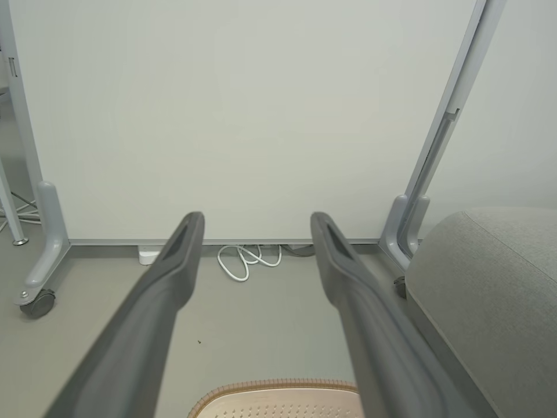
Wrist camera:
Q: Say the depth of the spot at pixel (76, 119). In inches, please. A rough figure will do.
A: approximately 23 in
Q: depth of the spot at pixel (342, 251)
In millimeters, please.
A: approximately 82 mm
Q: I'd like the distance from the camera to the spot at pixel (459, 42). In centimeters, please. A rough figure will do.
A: approximately 65 cm
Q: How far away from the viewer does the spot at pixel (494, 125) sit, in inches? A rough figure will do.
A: approximately 31 in
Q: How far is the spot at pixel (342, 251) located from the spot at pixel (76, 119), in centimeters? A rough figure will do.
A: approximately 70 cm
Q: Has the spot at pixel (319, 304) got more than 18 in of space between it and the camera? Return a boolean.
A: true
